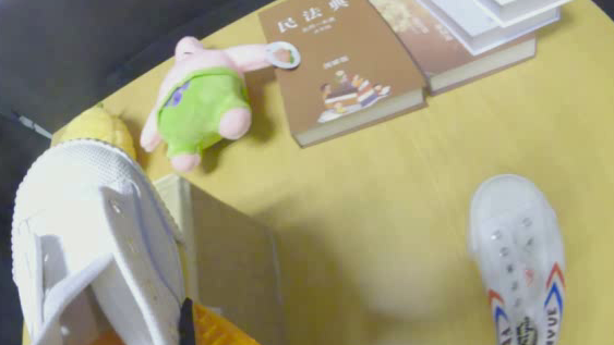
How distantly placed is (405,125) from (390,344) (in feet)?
0.869

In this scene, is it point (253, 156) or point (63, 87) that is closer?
point (253, 156)

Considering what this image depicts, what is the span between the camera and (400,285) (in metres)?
0.339

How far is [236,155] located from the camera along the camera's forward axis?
477 mm

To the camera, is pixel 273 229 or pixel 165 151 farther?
pixel 165 151

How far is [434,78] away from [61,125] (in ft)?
3.153

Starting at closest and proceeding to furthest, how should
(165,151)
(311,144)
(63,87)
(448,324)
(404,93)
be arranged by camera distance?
(448,324) → (404,93) → (311,144) → (165,151) → (63,87)

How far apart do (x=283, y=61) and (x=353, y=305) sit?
343 mm

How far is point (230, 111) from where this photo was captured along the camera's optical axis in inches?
15.88

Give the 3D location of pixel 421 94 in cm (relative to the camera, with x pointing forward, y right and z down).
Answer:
(38.3, 13.5, -9.6)

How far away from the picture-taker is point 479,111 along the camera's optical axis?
1.216 ft

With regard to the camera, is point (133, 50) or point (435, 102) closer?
point (435, 102)

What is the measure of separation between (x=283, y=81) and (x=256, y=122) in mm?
76

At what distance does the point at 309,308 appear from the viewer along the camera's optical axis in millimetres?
361

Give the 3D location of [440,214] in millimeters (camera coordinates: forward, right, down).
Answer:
(350, 141, 48)

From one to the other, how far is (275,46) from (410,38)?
182 mm

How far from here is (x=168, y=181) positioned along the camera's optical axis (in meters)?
0.263

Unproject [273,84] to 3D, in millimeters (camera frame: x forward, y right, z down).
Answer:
(494, -43, -142)

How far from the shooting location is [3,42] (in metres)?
0.560

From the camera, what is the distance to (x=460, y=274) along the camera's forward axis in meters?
0.320

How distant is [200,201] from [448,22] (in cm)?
36.2

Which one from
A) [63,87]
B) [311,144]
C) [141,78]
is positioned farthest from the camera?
[63,87]

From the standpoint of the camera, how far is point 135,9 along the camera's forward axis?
624 mm
